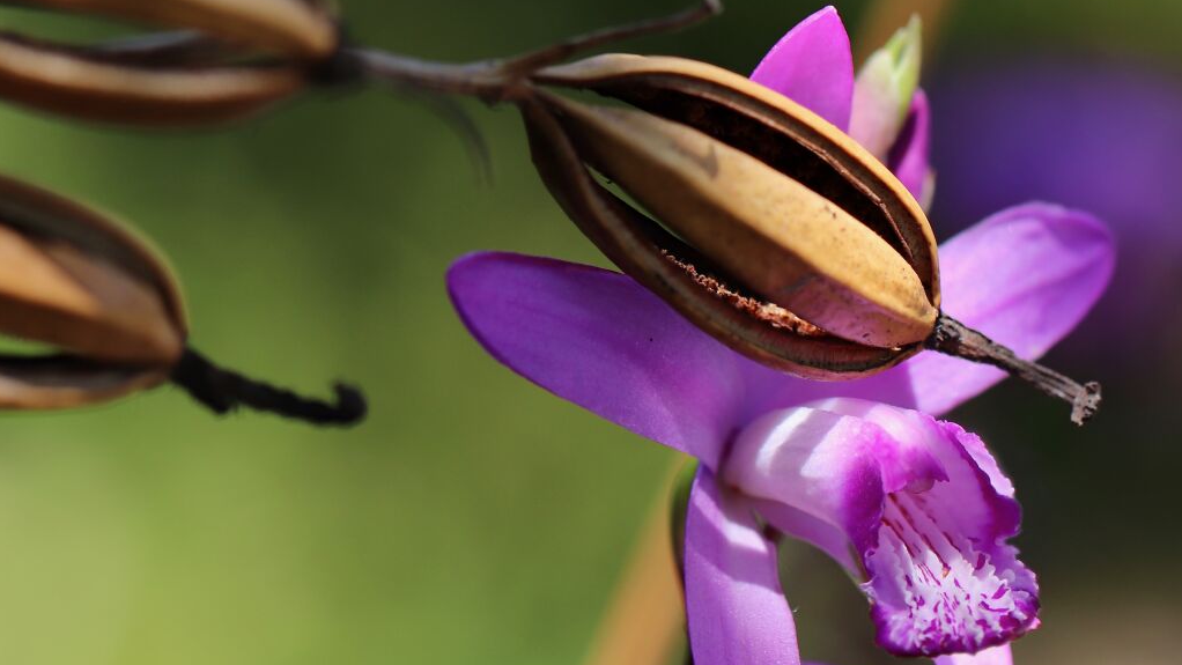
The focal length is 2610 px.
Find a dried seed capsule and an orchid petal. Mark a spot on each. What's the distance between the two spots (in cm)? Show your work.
Dried seed capsule: at (755, 215), depth ≈ 18.0 cm
Orchid petal: at (745, 641), depth ≈ 19.1 cm
Offset in the image plane ≈ 3.0 cm
Depth offset = 19.1 - 18.0 = 1.1 cm
Straight-line distance = √(offset in the image plane² + depth offset²) = √(3.0² + 1.1²) = 3.2 cm
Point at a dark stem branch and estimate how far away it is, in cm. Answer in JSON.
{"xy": [504, 69], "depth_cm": 17.9}
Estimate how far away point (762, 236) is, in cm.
18.0
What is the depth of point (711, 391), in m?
0.199
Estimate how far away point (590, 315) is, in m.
0.189
